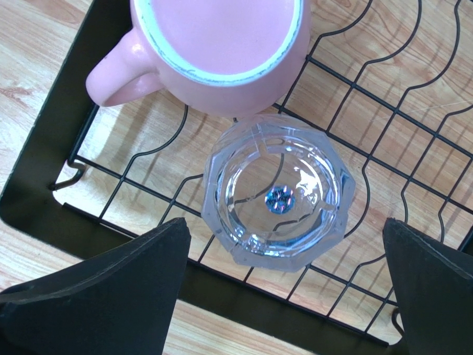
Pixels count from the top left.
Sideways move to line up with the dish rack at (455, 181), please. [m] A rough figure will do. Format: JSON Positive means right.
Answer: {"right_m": 0.14}
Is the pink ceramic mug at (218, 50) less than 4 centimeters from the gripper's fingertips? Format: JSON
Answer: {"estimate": false}
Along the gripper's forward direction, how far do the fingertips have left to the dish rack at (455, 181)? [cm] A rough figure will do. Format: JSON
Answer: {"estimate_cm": 10}
